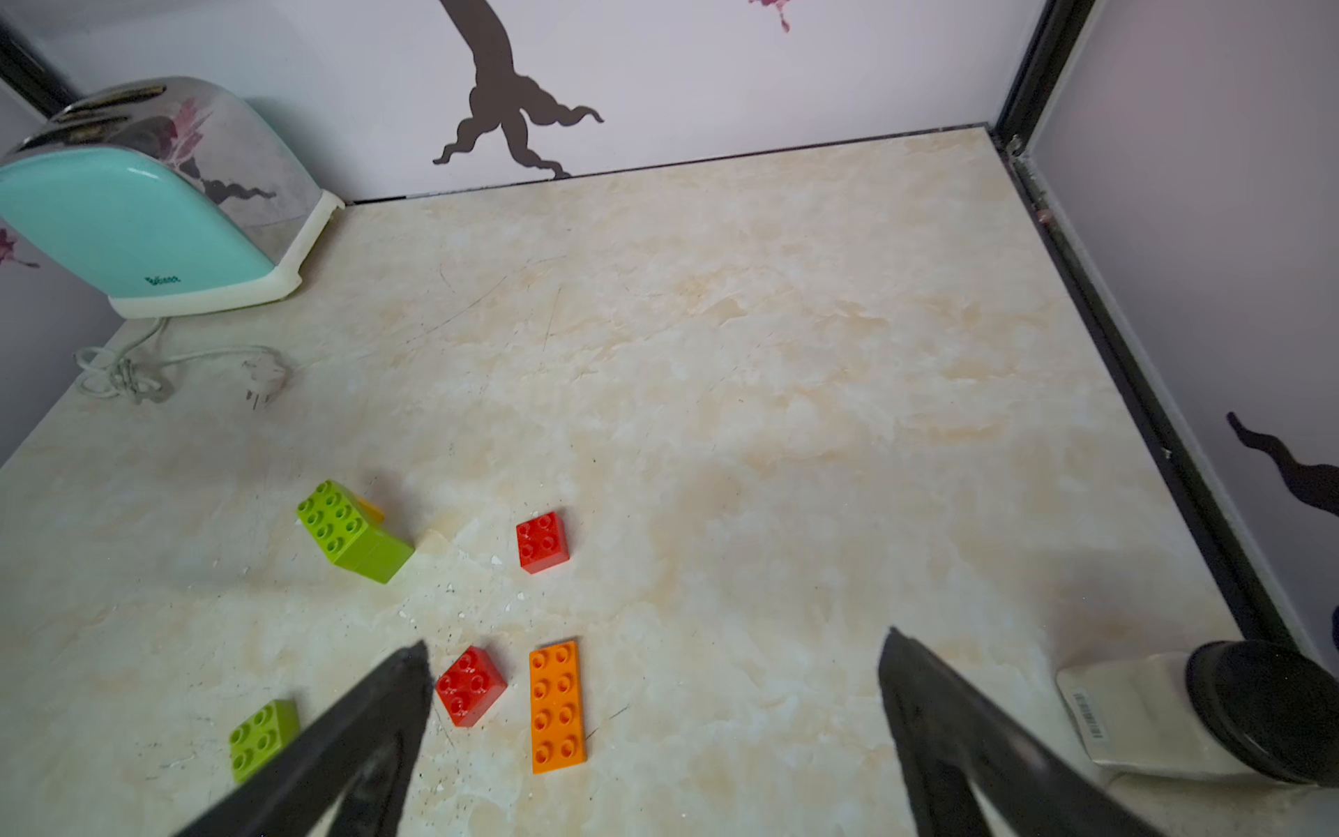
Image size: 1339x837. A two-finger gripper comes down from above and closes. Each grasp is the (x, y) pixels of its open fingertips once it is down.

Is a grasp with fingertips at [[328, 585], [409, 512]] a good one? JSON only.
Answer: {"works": true}

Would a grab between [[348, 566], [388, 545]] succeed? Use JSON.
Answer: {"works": false, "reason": "finger_hits_object"}

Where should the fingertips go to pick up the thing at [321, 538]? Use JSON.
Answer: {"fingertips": [[330, 567], [379, 492]]}

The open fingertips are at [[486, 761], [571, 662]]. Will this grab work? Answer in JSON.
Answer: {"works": false, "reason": "misses"}

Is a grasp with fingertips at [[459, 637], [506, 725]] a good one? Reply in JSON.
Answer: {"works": true}

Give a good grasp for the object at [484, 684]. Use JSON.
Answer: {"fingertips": [[442, 720], [508, 653]]}

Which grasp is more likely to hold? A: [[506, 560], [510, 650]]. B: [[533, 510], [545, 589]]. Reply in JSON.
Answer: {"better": "B", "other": "misses"}

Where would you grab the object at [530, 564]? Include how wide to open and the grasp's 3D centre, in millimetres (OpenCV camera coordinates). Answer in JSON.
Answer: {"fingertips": [[512, 557], [580, 533]], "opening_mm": 55, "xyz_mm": [-82, 102, 361]}

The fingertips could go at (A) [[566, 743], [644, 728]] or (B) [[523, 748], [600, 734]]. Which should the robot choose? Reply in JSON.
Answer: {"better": "B", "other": "finger_hits_object"}

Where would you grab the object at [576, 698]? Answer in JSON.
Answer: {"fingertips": [[521, 714], [599, 695]]}

